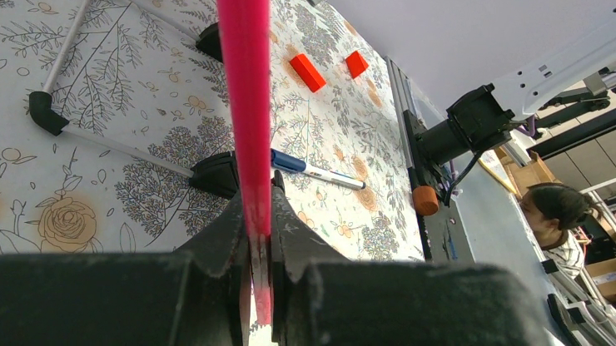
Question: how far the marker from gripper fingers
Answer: Approx. 163 millimeters.

